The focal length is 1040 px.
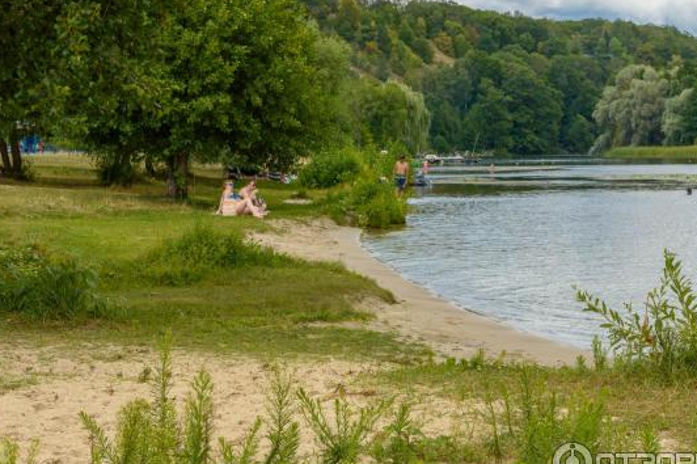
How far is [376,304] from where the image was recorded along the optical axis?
1678 cm

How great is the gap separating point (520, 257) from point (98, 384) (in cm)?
2030

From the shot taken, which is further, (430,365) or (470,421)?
(430,365)

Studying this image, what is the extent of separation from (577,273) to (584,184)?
5198cm

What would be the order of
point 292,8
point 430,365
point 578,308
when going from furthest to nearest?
point 292,8 → point 578,308 → point 430,365

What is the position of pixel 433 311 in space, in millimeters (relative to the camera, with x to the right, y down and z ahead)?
(1408, 1321, 17300)

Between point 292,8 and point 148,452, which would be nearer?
point 148,452

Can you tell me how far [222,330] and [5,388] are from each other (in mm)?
3988

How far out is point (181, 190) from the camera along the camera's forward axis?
35729 millimetres

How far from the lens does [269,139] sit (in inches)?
1337

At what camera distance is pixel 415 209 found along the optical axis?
157 ft

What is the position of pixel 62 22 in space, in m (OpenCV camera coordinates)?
(-3.42, -2.50, 12.44)

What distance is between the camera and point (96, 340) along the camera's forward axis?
448 inches

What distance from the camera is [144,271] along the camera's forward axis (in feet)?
54.5

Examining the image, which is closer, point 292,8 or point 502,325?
point 502,325

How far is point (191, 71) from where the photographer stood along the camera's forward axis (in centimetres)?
3183

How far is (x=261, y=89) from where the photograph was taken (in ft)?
106

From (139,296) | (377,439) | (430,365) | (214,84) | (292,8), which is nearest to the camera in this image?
(377,439)

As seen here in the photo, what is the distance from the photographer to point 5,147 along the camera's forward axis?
39656 millimetres

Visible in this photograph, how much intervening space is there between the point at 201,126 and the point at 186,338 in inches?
860

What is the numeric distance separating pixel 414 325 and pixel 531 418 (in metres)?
8.91

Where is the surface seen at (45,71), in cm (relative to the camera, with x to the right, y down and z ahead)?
(-384, -203, 1318)

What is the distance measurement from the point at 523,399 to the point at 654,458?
1.15m
